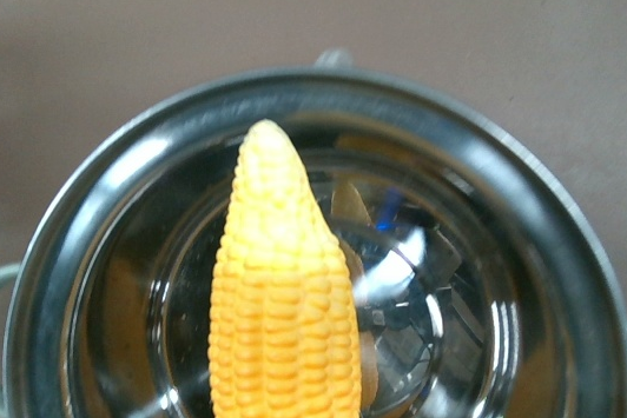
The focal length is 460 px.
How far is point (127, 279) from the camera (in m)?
0.20
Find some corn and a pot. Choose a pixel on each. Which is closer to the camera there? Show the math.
Corn: pixel (283, 343), depth: about 11.3 cm
Pot: pixel (538, 192), depth: about 16.1 cm
Depths: 11.3 < 16.1
Closer to the camera: corn
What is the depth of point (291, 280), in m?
0.11
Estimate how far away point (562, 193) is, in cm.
15.7
